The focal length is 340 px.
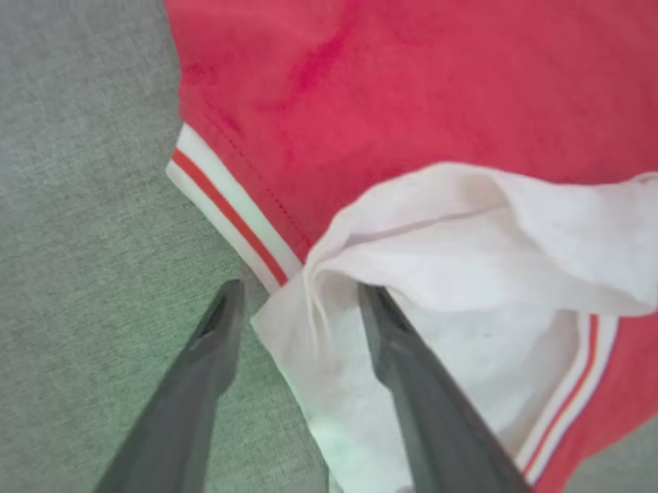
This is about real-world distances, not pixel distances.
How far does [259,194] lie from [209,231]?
0.024m

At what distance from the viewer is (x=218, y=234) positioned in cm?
12.1

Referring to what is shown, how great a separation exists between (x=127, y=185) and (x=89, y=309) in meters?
0.047

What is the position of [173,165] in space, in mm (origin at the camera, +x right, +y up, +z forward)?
(-56, 29, 114)

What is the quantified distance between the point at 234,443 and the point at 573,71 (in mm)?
201

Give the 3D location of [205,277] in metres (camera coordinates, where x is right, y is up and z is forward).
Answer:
(-0.046, -0.011, 0.121)

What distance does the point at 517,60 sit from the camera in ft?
0.450

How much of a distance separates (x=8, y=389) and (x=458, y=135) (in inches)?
7.60

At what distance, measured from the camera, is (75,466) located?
11.5 cm

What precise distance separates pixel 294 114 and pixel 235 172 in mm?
29

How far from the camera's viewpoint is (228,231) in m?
0.118

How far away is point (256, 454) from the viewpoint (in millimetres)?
125

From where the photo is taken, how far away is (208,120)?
0.368 feet

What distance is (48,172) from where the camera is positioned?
4.42 inches

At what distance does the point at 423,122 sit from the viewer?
4.91 inches

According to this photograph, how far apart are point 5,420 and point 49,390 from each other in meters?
0.020

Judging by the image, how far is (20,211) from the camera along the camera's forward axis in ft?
0.363

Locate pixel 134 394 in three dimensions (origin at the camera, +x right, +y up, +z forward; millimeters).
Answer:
(-71, -54, 118)
